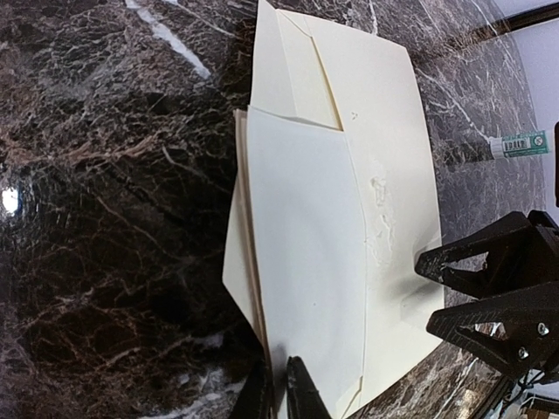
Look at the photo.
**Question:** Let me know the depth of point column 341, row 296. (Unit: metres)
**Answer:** 0.134

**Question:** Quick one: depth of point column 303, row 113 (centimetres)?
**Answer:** 12.7

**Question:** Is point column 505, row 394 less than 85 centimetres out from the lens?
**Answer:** Yes

